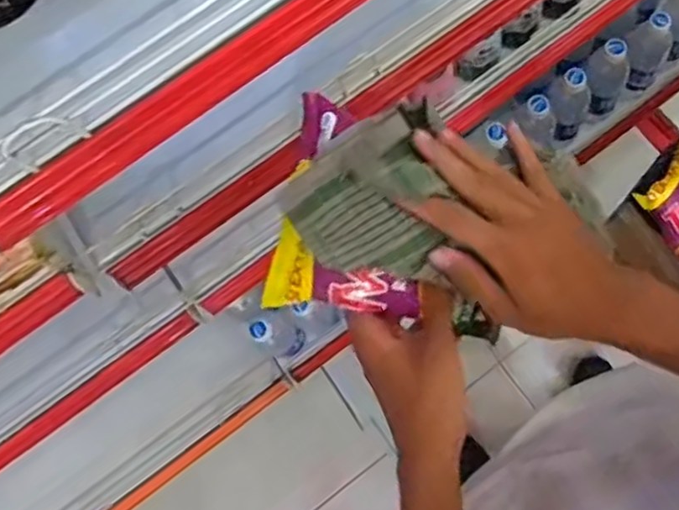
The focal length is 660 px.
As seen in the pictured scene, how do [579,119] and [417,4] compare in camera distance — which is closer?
[417,4]

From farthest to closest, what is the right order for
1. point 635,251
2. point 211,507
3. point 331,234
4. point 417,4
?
point 211,507, point 635,251, point 417,4, point 331,234

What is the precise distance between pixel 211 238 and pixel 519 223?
0.53 meters

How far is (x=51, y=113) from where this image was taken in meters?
0.44

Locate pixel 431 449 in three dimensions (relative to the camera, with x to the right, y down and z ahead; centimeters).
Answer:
(6.3, 12.8, 44.5)

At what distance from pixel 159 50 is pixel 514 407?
115.5 cm

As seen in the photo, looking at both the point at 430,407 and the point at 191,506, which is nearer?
the point at 430,407

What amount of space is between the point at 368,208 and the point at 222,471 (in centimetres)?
119.9

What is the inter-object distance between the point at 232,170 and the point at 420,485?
36.2cm

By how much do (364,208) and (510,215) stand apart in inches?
3.81

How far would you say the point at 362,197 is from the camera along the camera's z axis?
43.0 cm

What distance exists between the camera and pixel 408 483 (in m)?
0.45

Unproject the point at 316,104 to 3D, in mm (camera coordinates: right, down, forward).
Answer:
(-15, -104, 451)

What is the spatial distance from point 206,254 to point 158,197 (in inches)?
8.97

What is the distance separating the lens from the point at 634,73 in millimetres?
934

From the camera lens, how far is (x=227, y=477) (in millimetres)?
1495

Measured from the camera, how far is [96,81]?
0.45 meters

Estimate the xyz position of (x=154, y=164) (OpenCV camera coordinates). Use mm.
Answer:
(-170, -87, 641)

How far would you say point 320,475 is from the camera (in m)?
1.54

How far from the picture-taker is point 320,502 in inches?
60.04

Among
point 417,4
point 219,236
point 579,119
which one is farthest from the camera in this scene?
point 579,119

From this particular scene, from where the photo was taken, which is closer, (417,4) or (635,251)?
(417,4)

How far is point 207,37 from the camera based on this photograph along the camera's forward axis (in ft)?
1.56
